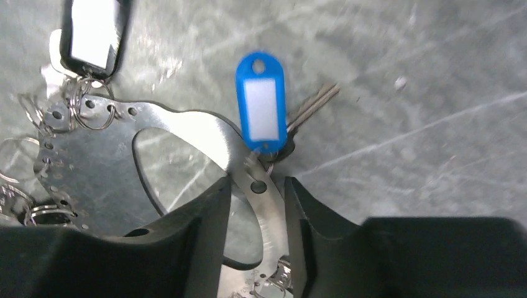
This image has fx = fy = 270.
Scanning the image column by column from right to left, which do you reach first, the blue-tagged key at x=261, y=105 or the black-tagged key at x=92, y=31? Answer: the blue-tagged key
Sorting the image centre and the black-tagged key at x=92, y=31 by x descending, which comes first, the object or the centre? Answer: the centre
